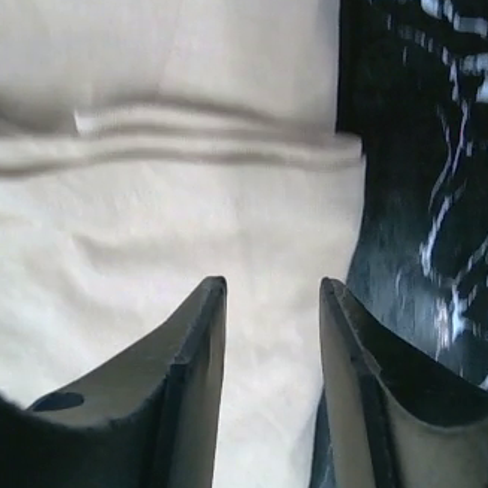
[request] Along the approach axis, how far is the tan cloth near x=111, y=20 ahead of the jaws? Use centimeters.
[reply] The tan cloth near x=111, y=20 is 9.9 cm ahead.
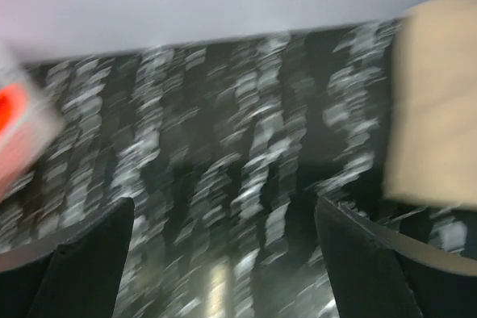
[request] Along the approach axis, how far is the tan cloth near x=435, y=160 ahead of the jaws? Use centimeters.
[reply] The tan cloth near x=435, y=160 is 13.5 cm ahead.
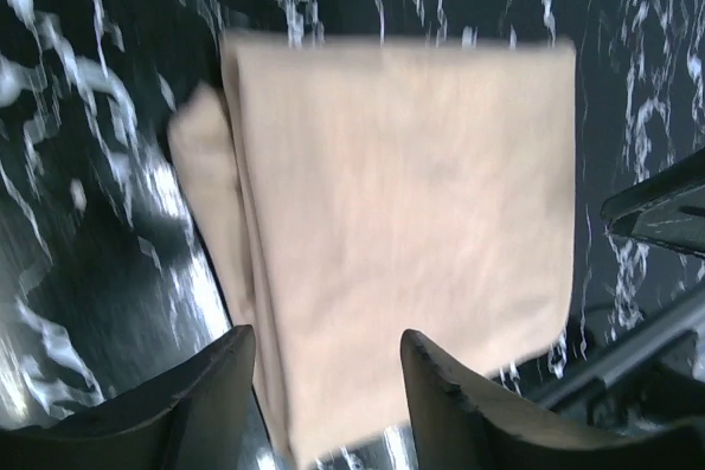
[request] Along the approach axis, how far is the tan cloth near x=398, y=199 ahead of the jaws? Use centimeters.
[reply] The tan cloth near x=398, y=199 is 11.6 cm ahead.
